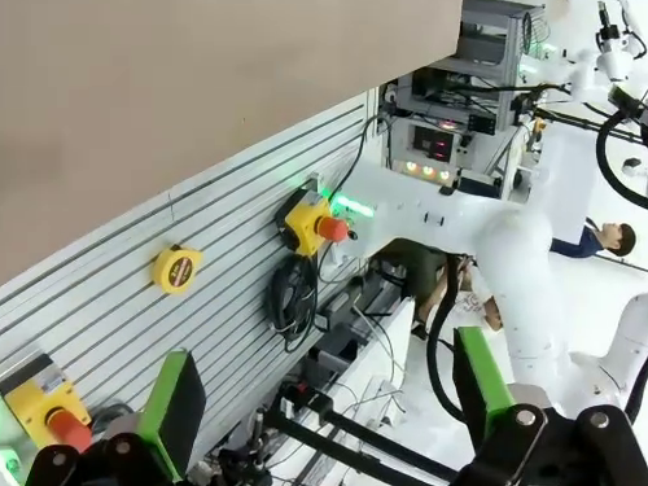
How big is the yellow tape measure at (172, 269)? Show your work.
Actual span: about 6.1 cm
Edge pixels: (164, 291), (183, 246)
Span in the image = sqrt((183 - 164)^2 + (291 - 246)^2) = 49 px
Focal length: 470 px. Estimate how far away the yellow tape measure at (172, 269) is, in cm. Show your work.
Depth = focal length * actual span / span in the image = 470 * 6.1 / 49 = 58.5 cm
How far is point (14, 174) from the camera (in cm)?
24.5
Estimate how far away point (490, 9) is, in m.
2.155
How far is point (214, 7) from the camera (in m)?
0.338
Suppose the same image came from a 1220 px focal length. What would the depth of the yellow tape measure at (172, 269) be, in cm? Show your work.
Depth = focal length * actual span / span in the image = 1220 * 6.1 / 49 = 151.9 cm
